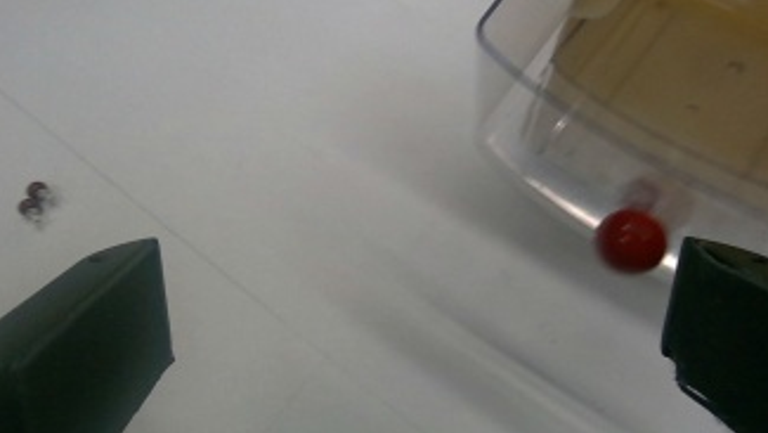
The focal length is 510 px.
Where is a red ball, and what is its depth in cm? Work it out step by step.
Pixel: (632, 240)
Edges: (630, 209), (630, 270)
Size in pixels = 270 − 209 = 61 px
True size ≈ 1.5 cm
Distance = focal length × true size ÷ size in pixels = 510 × 1.5 ÷ 61 = 12.5 cm
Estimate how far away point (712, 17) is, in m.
0.30
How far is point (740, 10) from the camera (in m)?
0.29
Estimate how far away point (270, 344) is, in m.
0.25
